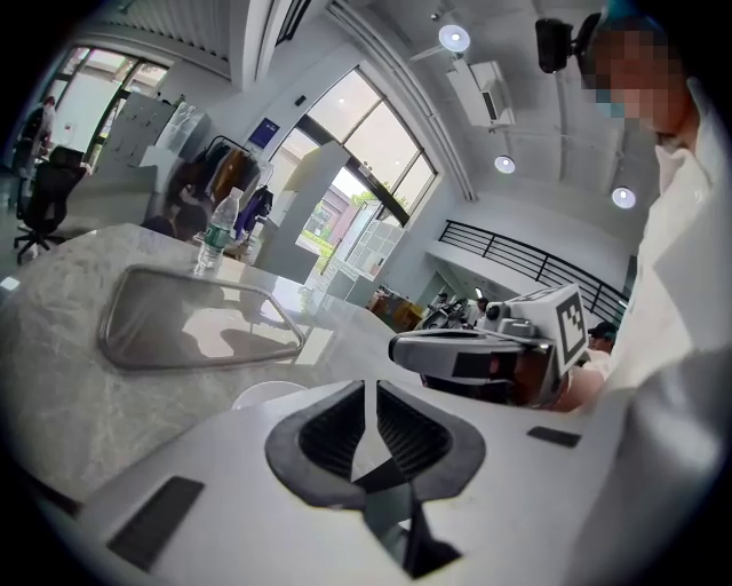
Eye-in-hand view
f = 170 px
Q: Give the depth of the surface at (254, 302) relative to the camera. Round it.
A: 40 cm.
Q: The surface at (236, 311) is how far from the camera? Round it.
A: 32 cm.
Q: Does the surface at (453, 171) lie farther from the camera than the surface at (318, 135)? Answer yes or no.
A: Yes.
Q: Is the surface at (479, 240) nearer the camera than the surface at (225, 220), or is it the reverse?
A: The surface at (225, 220).
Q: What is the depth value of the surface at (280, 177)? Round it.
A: 268 cm.
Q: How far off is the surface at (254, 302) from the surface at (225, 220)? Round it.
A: 24 cm.
